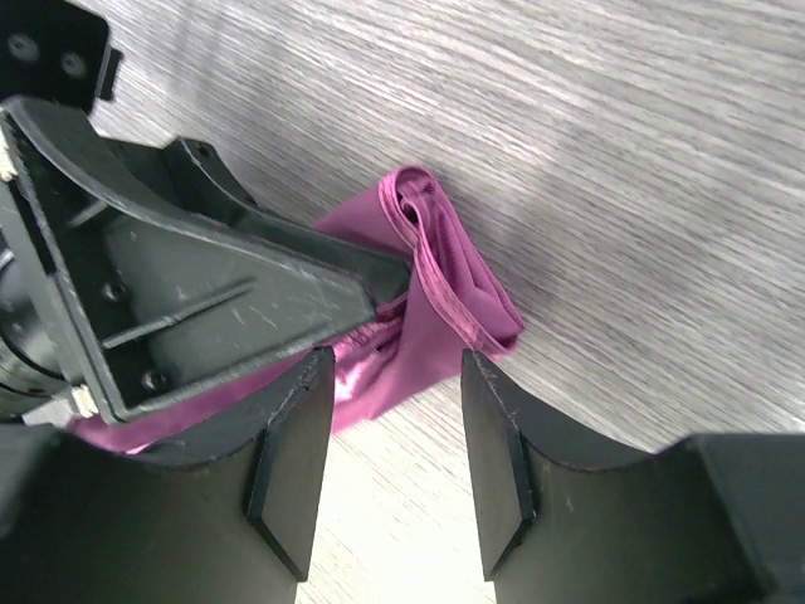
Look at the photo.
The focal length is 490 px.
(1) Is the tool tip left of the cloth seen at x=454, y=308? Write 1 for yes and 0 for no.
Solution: 1
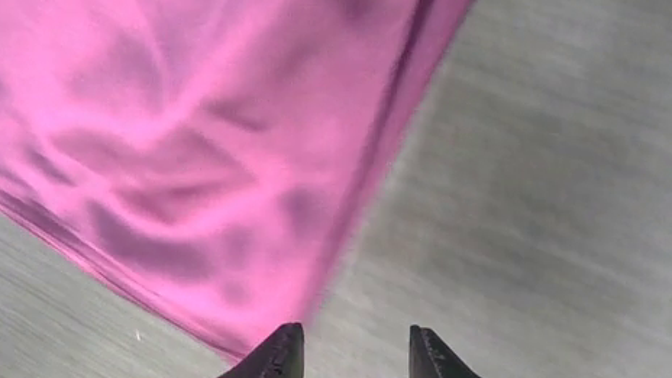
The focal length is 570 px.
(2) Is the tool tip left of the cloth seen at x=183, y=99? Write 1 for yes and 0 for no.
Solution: 0
